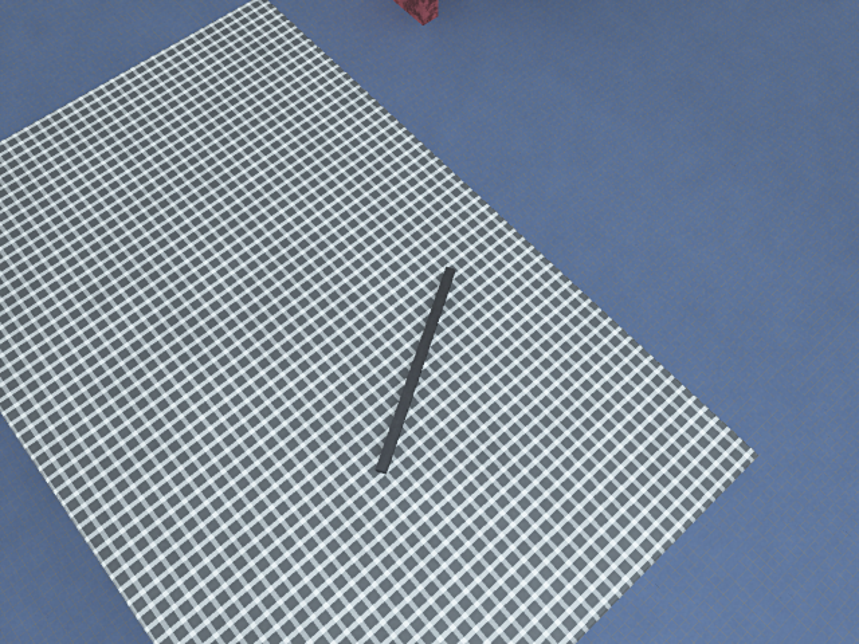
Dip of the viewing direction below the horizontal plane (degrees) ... 64
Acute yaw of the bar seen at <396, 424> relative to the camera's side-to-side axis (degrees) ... 73
